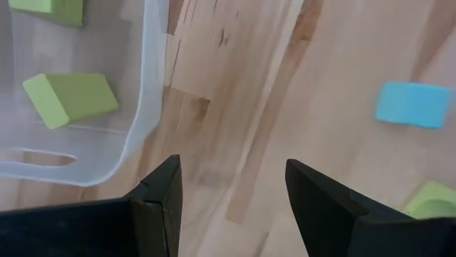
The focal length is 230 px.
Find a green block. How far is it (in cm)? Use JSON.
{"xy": [72, 97], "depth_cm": 13.1}
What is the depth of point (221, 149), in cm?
19.0
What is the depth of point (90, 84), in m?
0.154
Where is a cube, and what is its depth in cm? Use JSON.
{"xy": [414, 103], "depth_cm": 16.1}
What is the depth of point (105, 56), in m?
0.181
